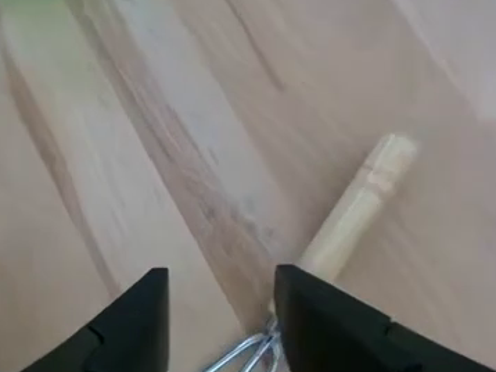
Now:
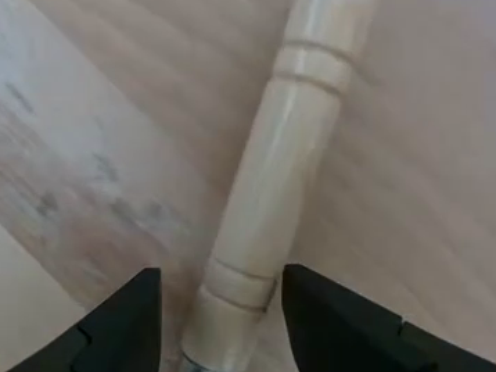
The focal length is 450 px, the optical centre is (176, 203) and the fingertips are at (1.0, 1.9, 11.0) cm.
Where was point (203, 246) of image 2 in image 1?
[289, 259]
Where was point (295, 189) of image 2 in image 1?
[350, 239]
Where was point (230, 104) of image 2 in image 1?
[325, 189]
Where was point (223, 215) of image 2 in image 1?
[308, 245]
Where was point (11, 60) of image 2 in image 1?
[215, 136]
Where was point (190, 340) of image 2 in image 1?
[273, 305]
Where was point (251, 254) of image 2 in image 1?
[318, 266]
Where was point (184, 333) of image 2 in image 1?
[270, 301]
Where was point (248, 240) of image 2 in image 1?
[319, 262]
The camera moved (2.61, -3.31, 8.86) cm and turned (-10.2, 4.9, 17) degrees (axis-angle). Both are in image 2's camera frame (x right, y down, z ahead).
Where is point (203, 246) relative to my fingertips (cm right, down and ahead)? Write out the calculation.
Same point in image 1: (289, 259)
Lens distortion: small
Corrected for the turn = (289, 259) rotated by (10.2, -4.9, -17) degrees = (249, 150)
Shift in y = 150 - 246 = -96 px
Pixels from centre = 150 - 203 = -53 px
Depth = (focal length * move down - pixels from centre * move ahead) / shift = (450 * (-3.31) - (-53) * 8.86) / (-96) = (-1489.5 - (-469.58)) / (-96) = -1019.92 / (-96) = 10.6 cm
Right of the camera = (x - centre x) * depth / focal length = (203 - 176) * 10.6 / 450 = 0.6 cm
Down from the camera = (y - centre y) * depth / focal length = (246 - 203) * 10.6 / 450 = 1.0 cm
From the fingertips = (right, down, depth) - fingertips = (0.6, 1.0, 10.6) - (1.0, 1.9, 11.0) = (-0.4, -0.9, -0.4) cm
Between the fingers? yes
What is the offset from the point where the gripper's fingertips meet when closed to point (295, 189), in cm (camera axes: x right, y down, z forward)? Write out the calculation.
Same point in image 1: (350, 239)
Lens distortion: small
Corrected for the turn = (350, 239) rotated by (10.2, -4.9, -17) degrees = (300, 114)
Shift in y = 114 - 189 = -75 px
Pixels from centre = 114 - 203 = -89 px
Depth = (focal length * move down - pixels from centre * move ahead) / shift = (450 * (-3.31) - (-89) * 8.86) / (-75) = (-1489.5 - (-788.54)) / (-75) = -700.96 / (-75) = 9.3 cm
Right of the camera = (x - centre x) * depth / focal length = (295 - 176) * 9.3 / 450 = 2.5 cm
Down from the camera = (y - centre y) * depth / focal length = (189 - 203) * 9.3 / 450 = -0.3 cm
From the fingertips = (right, down, depth) - fingertips = (2.5, -0.3, 9.3) - (1.0, 1.9, 11.0) = (1.5, -2.2, -1.7) cm
Between the fingers? no
